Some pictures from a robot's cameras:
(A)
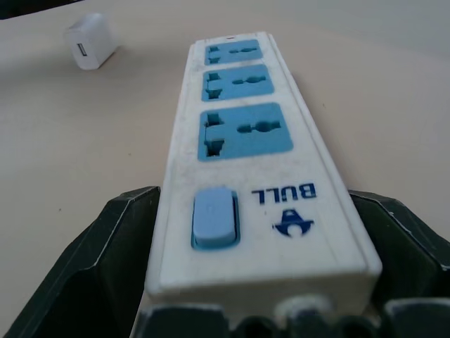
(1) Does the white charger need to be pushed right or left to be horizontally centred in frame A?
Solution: Right
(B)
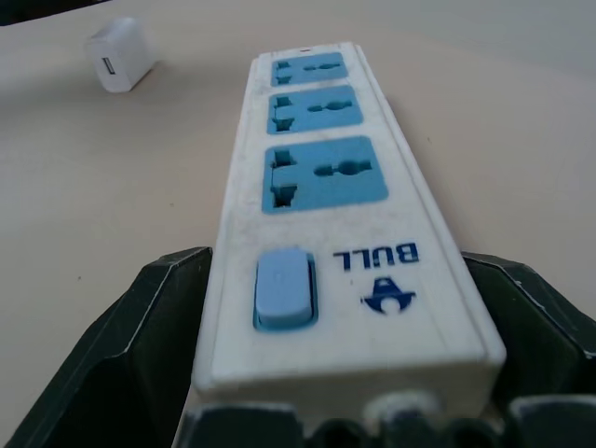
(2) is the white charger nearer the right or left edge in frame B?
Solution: Left
